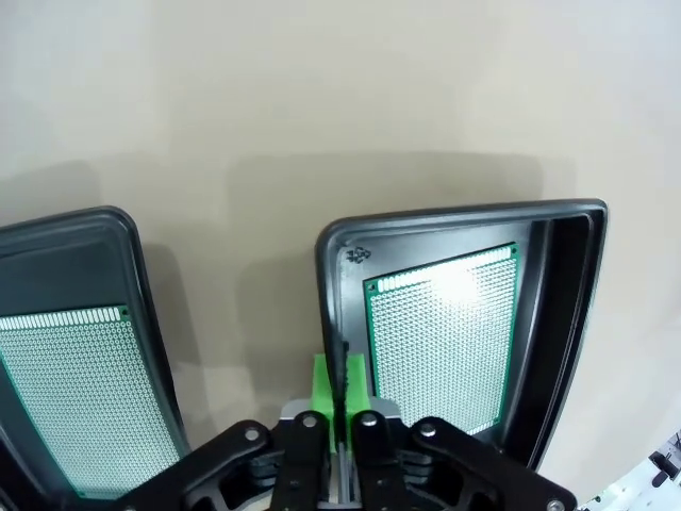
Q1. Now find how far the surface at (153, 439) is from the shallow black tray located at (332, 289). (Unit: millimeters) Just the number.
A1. 125

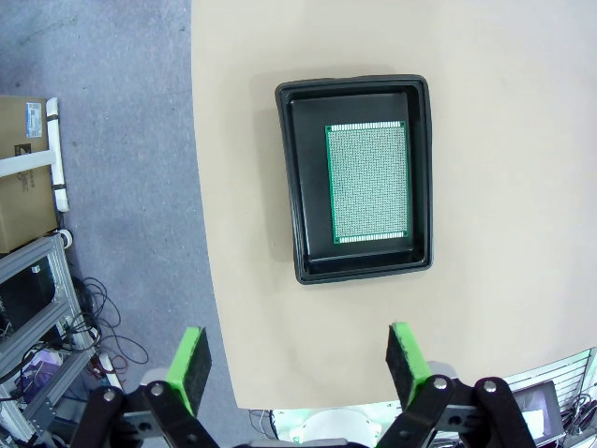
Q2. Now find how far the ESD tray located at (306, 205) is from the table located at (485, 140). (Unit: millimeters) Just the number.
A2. 206

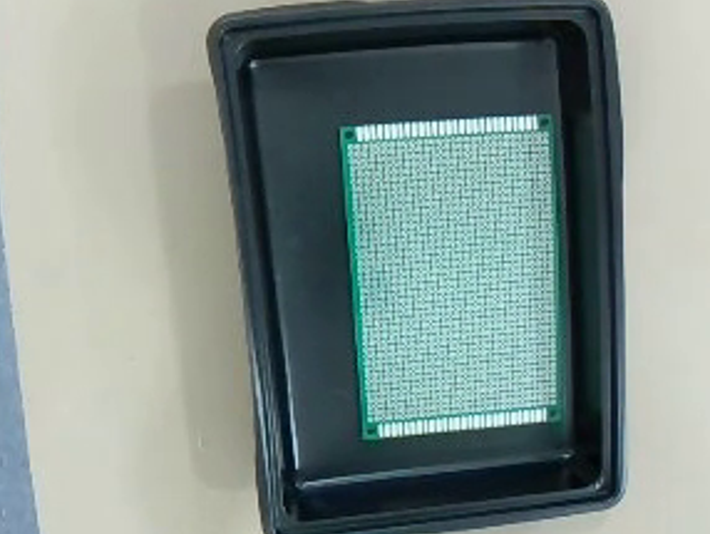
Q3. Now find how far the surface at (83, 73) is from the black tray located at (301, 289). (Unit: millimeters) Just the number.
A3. 114

